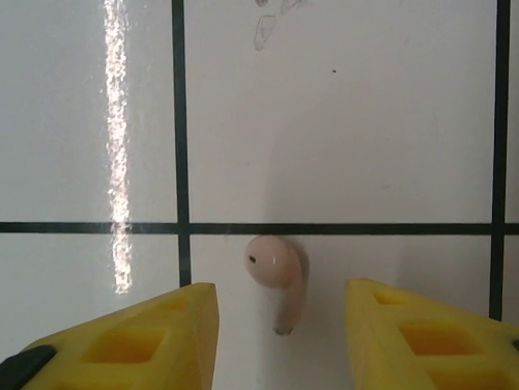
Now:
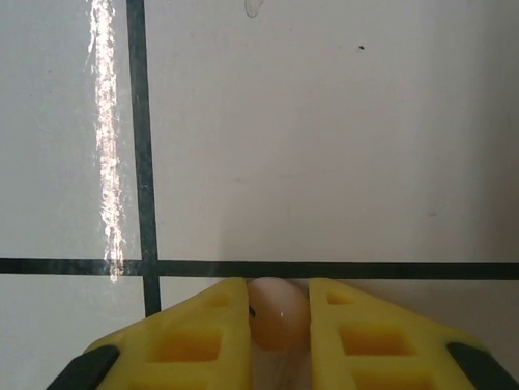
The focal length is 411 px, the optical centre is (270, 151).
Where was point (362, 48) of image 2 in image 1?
[334, 71]
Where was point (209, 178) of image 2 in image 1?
[228, 162]
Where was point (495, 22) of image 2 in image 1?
[424, 54]
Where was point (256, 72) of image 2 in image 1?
[261, 87]
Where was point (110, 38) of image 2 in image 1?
[160, 64]
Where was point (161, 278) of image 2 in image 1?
[191, 236]
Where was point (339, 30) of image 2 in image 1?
[318, 59]
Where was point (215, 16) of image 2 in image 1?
[234, 49]
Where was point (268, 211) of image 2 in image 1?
[269, 185]
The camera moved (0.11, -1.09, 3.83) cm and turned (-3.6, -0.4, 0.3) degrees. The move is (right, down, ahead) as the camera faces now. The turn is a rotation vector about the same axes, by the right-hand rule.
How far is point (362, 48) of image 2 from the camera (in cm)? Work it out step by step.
Same point in image 1: (334, 71)
Lens distortion: small
Without the rotation = (334, 71) rotated by (3.6, 0.4, -0.3) degrees = (337, 43)
Disparity in x = 337 − 362 = -25 px
Pixels from centre = 337 − 270 = 67 px
Depth = (focal length × move right − pixels from centre × move ahead) / disparity = (411 × 0.11 − 67 × 3.83) / (-25) = (45.21 − 256.61) / (-25) = -211.4 / (-25) = 8.5 cm
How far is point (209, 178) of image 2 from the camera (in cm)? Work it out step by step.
Same point in image 1: (228, 162)
Lens distortion: small
Without the rotation = (228, 162) rotated by (3.6, 0.4, -0.3) degrees = (231, 136)
Disparity in y = 136 − 178 = -42 px
Pixels from centre = 136 − 151 = -15 px
Depth = (focal length × move down − pixels from centre × move ahead) / disparity = (411 × (-1.09) − (-15) × 3.83) / (-42) = (-447.99 − (-57.45)) / (-42) = -390.54 / (-42) = 9.3 cm
